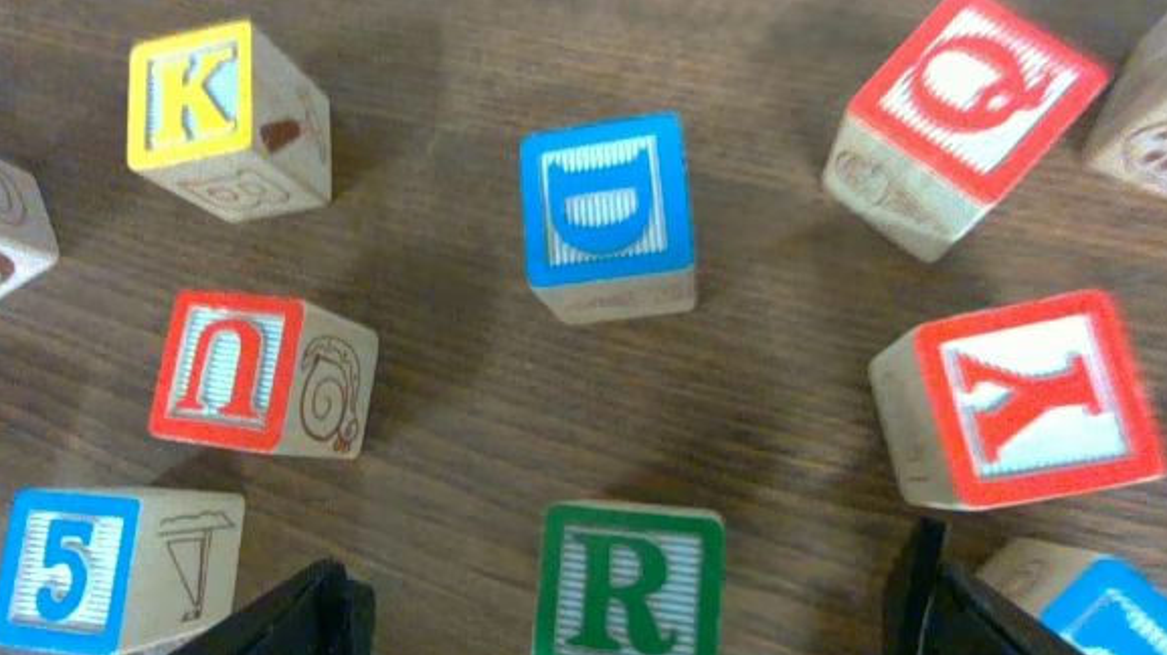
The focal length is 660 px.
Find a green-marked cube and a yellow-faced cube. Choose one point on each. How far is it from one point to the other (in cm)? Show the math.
Green-marked cube: pixel (630, 587), depth ≈ 10.6 cm
Yellow-faced cube: pixel (229, 116), depth ≈ 13.7 cm
Offset across the image ≈ 12.1 cm
Depth offset = 13.7 - 10.6 = 3.1 cm
Total distance = √(offset across the image² + depth offset²) = √(12.1² + 3.1²) = 12.5 cm
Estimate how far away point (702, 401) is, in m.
0.140
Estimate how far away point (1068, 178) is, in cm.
13.5
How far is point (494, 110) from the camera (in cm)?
16.2
